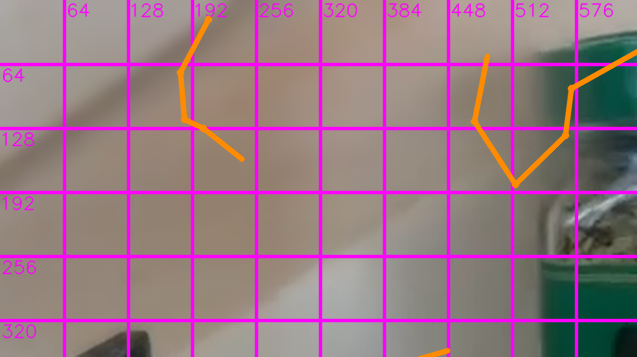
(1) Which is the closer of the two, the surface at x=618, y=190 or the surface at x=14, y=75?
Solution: The surface at x=618, y=190, it seems.
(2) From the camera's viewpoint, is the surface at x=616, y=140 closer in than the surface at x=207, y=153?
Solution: Yes.
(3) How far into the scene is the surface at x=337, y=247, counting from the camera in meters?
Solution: Roughly 0.130 m.
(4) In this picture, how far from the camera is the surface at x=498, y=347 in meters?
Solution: Roughly 0.137 m from the viewpoint.
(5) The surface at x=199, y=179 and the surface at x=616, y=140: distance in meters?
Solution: approx 0.068 m
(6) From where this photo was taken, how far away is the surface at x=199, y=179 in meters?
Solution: About 0.126 m.
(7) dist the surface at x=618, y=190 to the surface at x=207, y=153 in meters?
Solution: That's roughly 0.067 m.
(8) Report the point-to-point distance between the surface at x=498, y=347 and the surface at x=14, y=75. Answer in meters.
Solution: I get 0.102 m.
